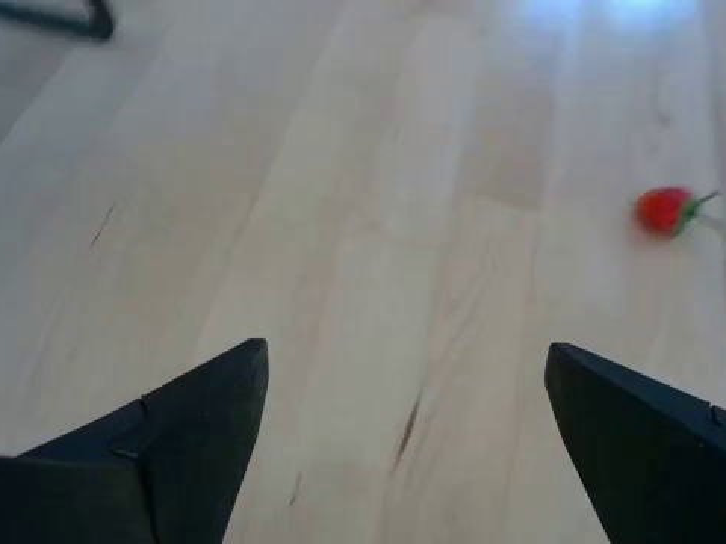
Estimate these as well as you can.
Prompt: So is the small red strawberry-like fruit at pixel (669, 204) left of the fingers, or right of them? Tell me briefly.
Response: Easy: right.

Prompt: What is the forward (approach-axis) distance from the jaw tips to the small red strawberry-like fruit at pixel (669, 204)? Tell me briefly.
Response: 14.3 cm forward.

